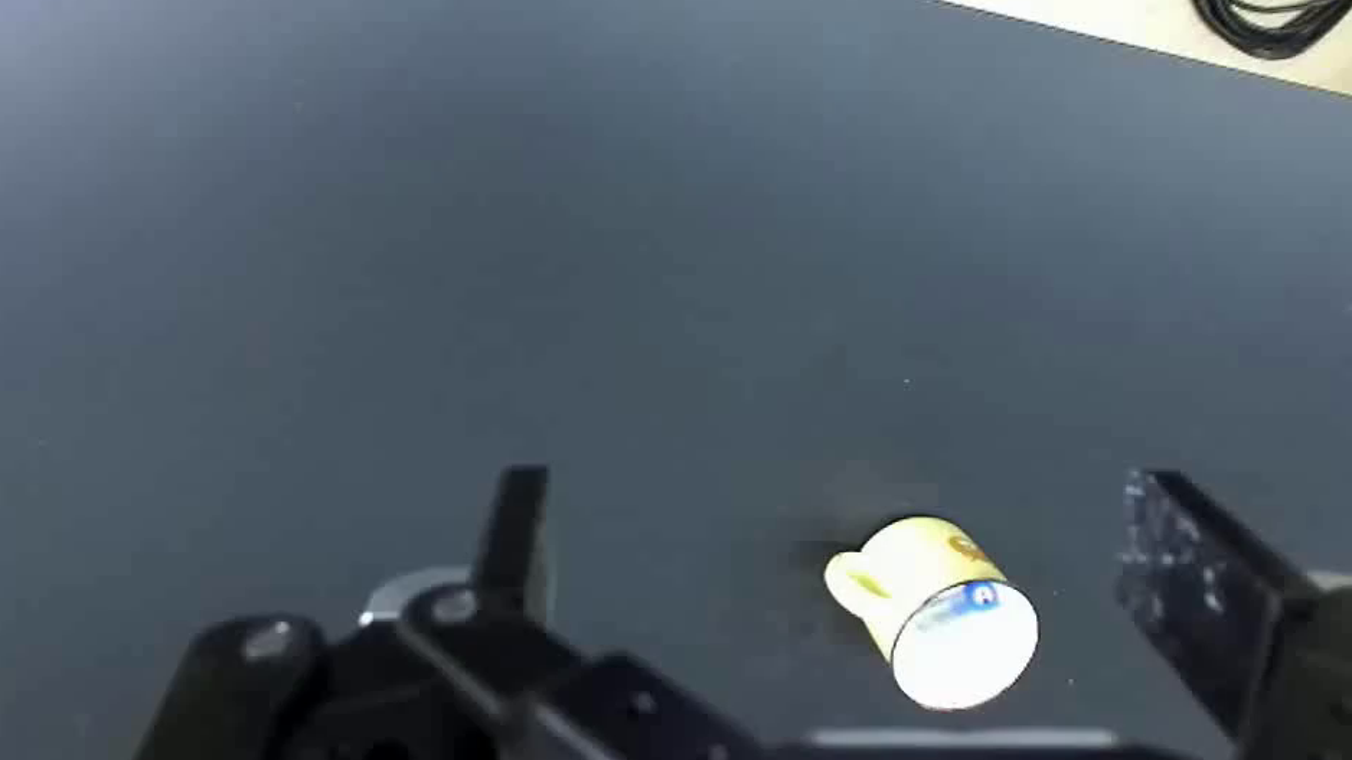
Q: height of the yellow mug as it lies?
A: It stands 9.2 centimeters high.
